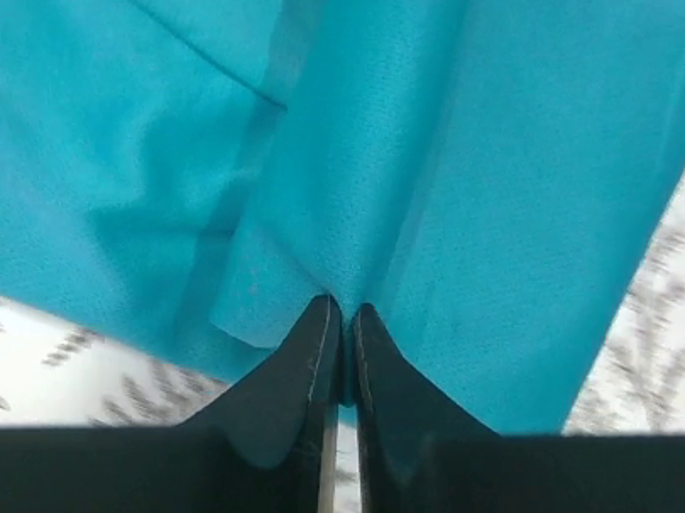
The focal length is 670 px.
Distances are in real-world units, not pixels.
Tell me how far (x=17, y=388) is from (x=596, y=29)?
195 mm

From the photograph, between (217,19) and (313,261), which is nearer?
(313,261)

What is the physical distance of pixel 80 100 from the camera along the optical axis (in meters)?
0.172

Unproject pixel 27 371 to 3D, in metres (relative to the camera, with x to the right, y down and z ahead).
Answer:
(-0.086, 0.031, 0.182)

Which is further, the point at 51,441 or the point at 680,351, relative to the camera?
the point at 680,351

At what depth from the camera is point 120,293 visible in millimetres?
175

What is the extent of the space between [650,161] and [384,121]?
110 mm

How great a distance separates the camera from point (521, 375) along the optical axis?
199 mm

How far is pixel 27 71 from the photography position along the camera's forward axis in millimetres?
169

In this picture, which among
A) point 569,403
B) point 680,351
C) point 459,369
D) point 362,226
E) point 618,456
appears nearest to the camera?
point 618,456

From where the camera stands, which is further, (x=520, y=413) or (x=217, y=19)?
(x=520, y=413)

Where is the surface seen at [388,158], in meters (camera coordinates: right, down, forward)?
(0.010, -0.022, 0.147)

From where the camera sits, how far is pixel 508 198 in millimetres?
191

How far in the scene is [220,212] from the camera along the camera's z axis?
185 millimetres

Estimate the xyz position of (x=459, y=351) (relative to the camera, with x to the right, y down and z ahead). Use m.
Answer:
(0.033, 0.027, 0.190)

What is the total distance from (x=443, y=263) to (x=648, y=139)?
81mm

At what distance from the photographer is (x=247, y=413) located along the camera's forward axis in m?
0.084

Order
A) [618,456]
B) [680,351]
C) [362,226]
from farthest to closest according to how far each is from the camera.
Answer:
[680,351] → [362,226] → [618,456]

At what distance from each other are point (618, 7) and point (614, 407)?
13.4 centimetres

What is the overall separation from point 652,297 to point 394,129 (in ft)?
0.453

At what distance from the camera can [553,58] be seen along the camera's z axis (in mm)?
193

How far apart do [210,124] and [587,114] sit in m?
0.112

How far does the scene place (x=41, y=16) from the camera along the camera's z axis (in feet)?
0.557
